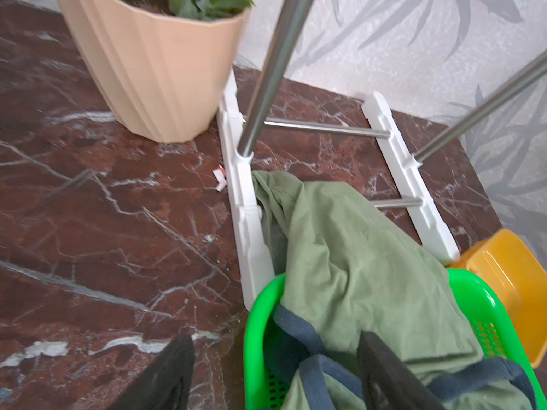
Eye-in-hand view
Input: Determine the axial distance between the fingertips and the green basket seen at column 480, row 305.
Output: 18.6 cm.
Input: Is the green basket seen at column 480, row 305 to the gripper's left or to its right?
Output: Right.
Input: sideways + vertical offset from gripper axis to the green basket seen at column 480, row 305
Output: 29.8 cm to the right / 18.2 cm down.
